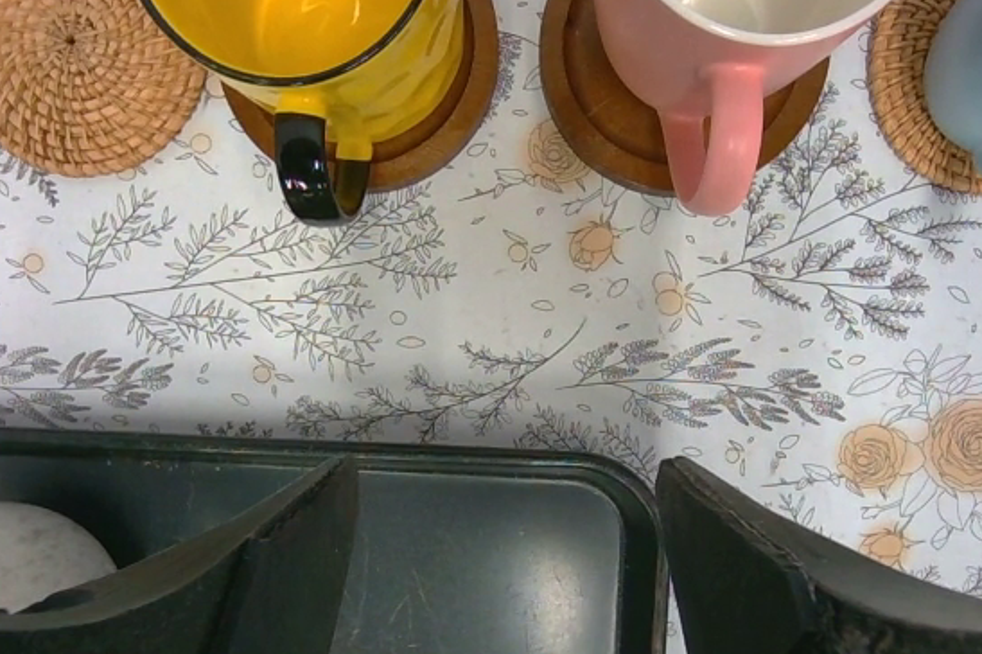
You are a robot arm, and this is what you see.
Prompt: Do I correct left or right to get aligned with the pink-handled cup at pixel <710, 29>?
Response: right

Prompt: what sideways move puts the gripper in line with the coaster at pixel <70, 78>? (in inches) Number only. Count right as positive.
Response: -7.0

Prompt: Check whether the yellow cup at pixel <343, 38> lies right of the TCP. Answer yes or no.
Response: no

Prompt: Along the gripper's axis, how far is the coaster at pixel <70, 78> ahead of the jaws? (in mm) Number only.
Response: 192

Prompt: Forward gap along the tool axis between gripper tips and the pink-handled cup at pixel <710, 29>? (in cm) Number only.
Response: 9.1

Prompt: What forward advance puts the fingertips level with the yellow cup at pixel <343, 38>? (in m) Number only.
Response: 0.194

